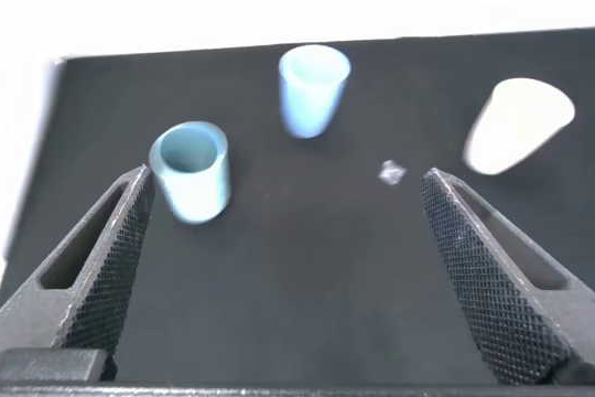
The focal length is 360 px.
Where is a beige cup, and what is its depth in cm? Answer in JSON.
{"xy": [518, 125], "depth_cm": 39.3}
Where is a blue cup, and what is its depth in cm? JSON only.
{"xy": [311, 89], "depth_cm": 41.2}
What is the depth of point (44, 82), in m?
0.555
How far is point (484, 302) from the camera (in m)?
0.089
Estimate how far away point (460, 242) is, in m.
0.101
